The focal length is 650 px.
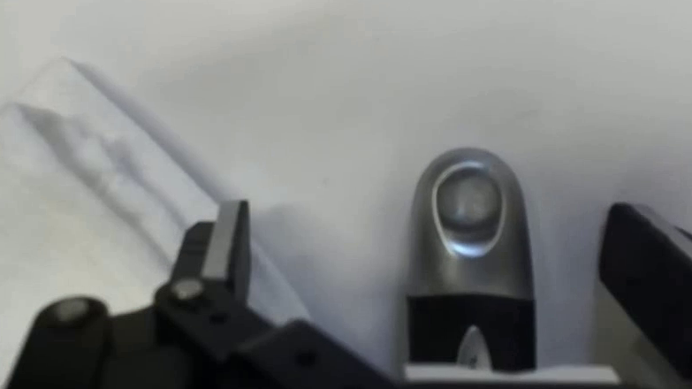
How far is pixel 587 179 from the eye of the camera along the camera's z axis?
0.172 metres

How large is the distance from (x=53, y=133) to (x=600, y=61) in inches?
5.75

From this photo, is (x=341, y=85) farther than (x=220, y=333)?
Yes

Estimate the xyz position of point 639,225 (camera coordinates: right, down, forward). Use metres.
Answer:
(0.066, 0.007, 0.152)

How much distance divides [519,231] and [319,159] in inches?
2.22

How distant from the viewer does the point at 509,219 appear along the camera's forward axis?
0.160 metres

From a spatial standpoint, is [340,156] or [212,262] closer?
[212,262]

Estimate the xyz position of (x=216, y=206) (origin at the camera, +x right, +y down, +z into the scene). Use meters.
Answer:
(-0.036, 0.003, 0.179)

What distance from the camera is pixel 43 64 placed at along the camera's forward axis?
0.619 ft

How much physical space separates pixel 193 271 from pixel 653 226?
100 millimetres

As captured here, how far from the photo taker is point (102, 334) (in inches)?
4.02

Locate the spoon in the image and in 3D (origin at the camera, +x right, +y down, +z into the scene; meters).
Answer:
(472, 257), at (0.030, 0.015, 0.157)

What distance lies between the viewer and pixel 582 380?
3.85 inches

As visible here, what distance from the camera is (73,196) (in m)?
0.173

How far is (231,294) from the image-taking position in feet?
0.380

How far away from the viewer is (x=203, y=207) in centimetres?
17.9

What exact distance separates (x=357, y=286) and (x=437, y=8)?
0.080 metres

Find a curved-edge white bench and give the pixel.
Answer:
(443, 11)

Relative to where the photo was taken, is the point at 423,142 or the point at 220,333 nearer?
the point at 220,333
